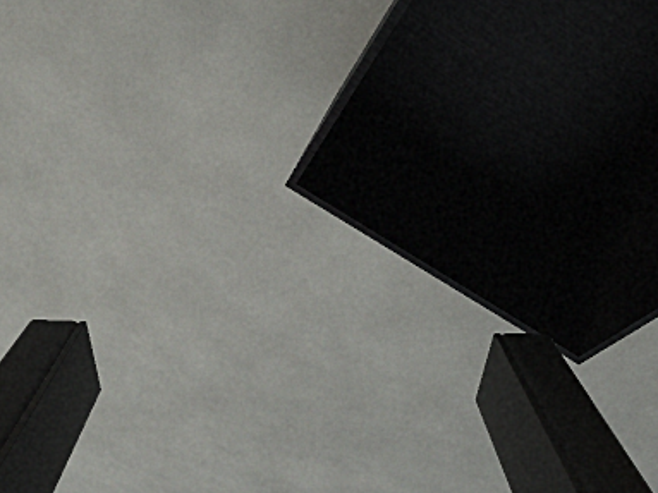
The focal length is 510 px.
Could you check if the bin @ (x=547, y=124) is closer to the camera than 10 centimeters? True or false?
false
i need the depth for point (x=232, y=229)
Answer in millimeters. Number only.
263
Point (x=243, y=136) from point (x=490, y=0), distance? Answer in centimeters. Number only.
11.2
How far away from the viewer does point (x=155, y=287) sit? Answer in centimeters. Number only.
30.3
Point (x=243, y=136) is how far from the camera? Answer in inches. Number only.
9.1
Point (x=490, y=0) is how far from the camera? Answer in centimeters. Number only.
17.7
